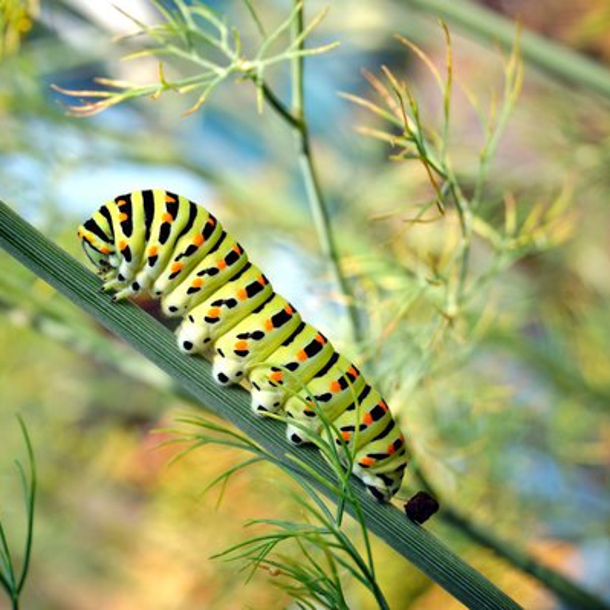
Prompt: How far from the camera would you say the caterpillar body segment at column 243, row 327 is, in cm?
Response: 13.0 centimeters

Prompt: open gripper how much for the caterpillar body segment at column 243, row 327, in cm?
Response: 1.1 centimeters

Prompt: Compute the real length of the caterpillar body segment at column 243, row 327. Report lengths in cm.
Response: 4.0 centimeters

